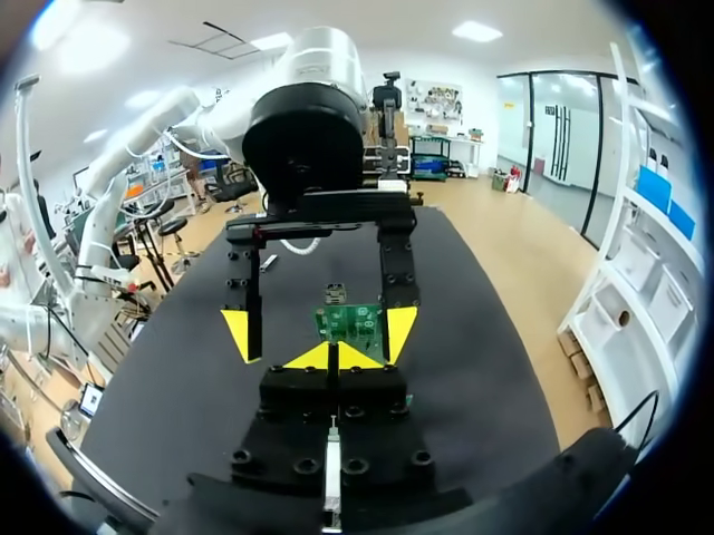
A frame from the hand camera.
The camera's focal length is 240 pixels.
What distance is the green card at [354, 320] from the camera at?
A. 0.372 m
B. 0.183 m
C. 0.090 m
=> B
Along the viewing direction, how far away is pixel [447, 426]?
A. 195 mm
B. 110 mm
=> A
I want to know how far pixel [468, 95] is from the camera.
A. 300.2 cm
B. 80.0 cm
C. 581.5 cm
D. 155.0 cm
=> A
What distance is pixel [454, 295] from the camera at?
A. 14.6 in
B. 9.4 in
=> A
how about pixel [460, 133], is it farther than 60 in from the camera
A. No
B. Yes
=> B
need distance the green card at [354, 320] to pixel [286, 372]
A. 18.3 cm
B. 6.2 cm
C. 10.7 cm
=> C
